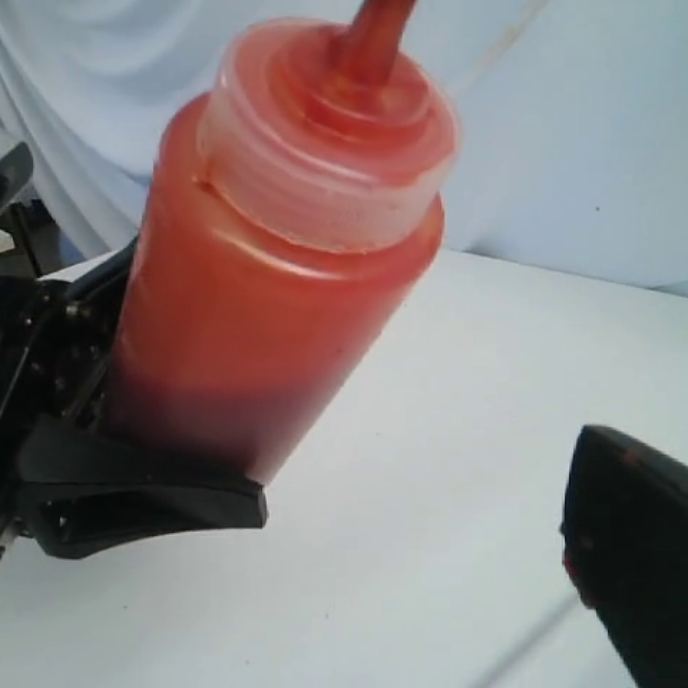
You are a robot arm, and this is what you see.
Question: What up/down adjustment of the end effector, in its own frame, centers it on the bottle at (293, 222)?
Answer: Move the gripper 4.5 centimetres up.

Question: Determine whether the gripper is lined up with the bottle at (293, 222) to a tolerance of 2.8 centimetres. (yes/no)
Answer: No

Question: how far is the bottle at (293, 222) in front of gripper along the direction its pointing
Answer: 2.2 centimetres from the fingertips.

